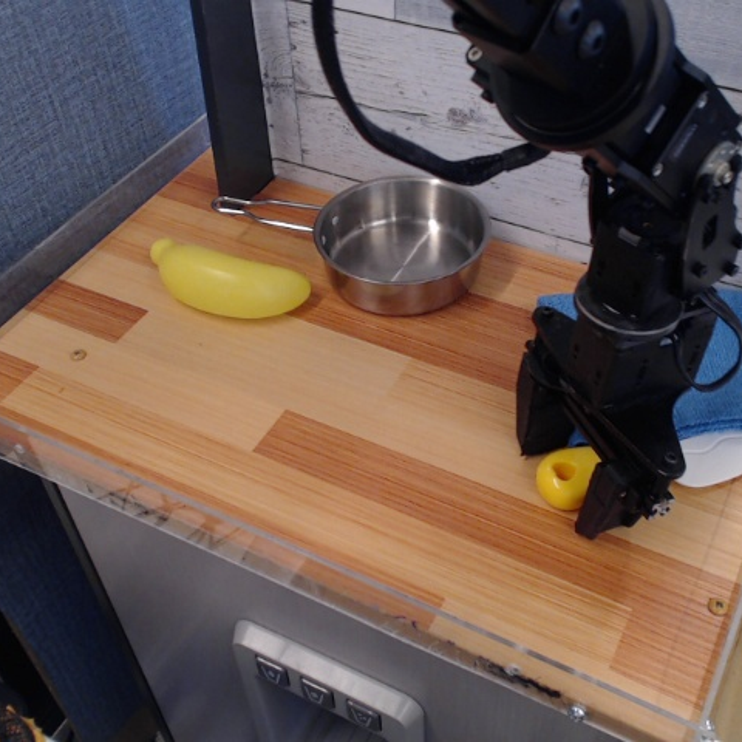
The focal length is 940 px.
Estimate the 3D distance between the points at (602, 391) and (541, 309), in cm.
6.4
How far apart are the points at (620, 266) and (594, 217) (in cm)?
2.2
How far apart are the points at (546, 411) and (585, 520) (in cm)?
5.4
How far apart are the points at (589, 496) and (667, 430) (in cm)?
4.3
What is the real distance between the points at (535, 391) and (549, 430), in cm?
3.2
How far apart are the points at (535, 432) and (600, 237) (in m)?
0.12
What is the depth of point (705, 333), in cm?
36.3
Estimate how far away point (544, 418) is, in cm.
42.7
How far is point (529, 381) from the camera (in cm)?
41.4
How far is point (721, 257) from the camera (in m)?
0.33
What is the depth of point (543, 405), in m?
0.42
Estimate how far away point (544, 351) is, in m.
0.41
